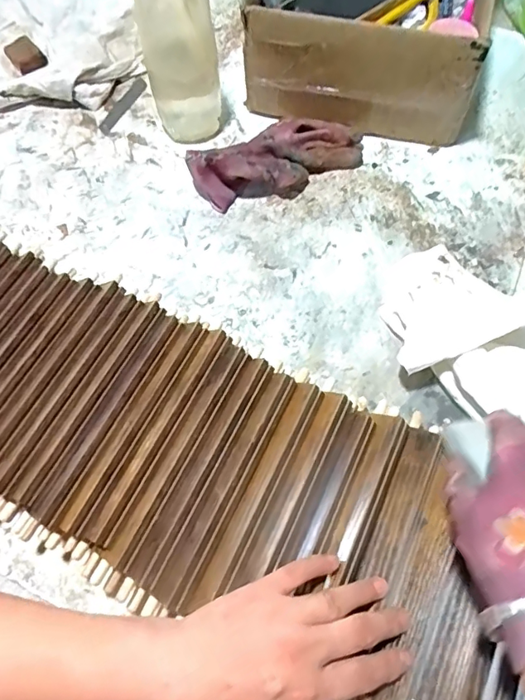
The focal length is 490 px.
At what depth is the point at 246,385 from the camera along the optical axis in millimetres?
388

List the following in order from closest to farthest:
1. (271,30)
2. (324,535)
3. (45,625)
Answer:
(45,625) → (324,535) → (271,30)

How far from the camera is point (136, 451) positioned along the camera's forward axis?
368 millimetres

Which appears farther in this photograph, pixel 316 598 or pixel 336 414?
pixel 336 414

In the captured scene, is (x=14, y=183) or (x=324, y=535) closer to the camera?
(x=324, y=535)

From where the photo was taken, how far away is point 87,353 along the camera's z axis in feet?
1.312

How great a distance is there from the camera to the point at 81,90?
1.913ft

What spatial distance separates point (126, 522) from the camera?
34.4 centimetres

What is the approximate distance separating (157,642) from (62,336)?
0.811 feet

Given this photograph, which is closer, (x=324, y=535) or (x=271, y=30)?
(x=324, y=535)

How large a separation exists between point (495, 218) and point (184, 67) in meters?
0.368

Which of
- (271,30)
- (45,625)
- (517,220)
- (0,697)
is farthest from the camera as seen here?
(517,220)

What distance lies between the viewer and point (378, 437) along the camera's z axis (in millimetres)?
378

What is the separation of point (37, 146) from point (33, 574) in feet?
1.549

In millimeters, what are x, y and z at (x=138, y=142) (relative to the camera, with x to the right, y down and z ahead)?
(-147, -246, 576)

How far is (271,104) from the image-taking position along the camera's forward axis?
1.837ft

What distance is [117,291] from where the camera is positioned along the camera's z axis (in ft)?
1.400

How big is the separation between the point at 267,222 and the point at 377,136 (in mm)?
176

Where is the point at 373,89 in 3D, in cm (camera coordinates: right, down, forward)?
(11.9, -27.9, 52.1)

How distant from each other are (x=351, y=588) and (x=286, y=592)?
0.046 meters

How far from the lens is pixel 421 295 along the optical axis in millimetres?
442

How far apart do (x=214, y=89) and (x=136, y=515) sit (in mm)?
454

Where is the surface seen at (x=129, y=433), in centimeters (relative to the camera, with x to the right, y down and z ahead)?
(-10.2, 6.4, 37.4)
